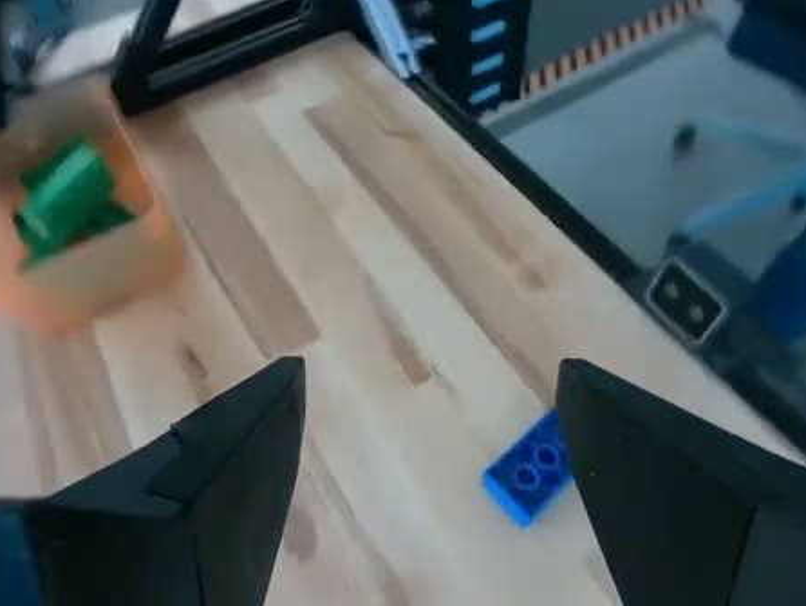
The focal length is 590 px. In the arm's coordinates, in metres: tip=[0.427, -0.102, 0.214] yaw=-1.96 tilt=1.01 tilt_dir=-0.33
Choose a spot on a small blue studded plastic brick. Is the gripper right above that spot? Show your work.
Small blue studded plastic brick: at (526, 476)
Going straight down, the gripper lands at: (452, 603)
Gap right in the image ≈ 0.043 m
Gap up in the image ≈ 0.056 m
Image right, in the arm's axes = (cos(yaw), sin(yaw)) = (cos(-1.96), sin(-1.96)) = (-0.379, -0.925)
Image up, in the arm's axes = (-sin(yaw), cos(yaw)) = (0.925, -0.379)
Move = gap right · image right + gap up · image up = 0.043 · (-0.379, -0.925) + 0.056 · (0.925, -0.379) = (0.036, -0.061) m
Target = tip + move = (0.427, -0.102) + (0.036, -0.061) = (0.463, -0.163) m
Length of the move = √(0.036² + (-0.061)²) = 0.071 m
Lined up (within 0.02 m)? 0.071 ≥ 0.02, so no
